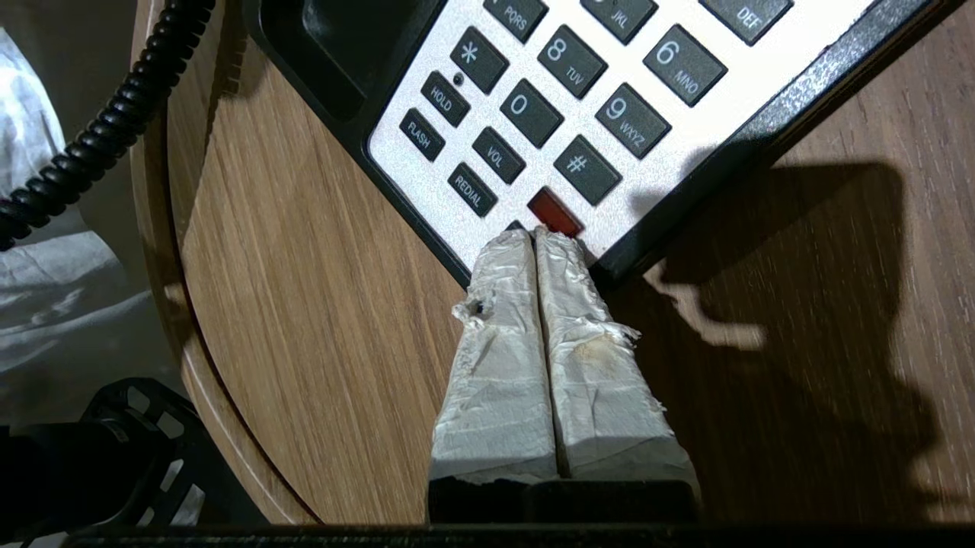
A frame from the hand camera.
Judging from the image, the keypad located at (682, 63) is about 1.5 cm long.
